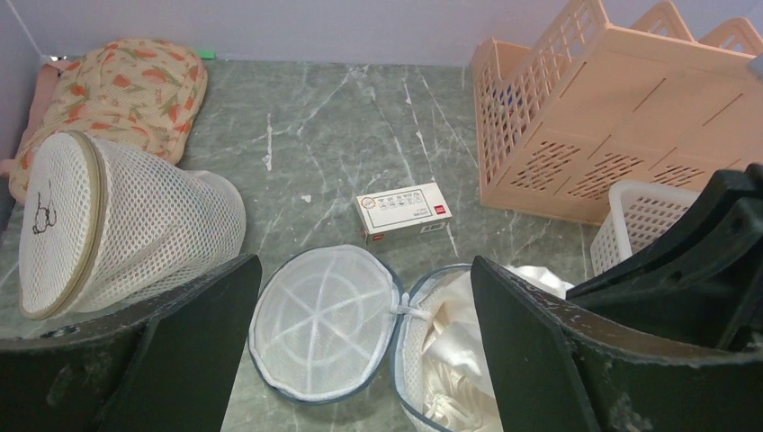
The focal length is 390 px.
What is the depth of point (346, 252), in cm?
40.9
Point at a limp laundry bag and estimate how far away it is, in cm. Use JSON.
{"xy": [133, 225], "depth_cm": 31.8}
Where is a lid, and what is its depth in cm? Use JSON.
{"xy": [324, 321], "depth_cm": 37.4}
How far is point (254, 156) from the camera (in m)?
0.522
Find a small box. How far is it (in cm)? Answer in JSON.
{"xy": [406, 211], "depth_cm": 47.4}
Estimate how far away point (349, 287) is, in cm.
38.6
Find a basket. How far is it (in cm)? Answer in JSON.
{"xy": [610, 105], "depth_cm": 38.2}
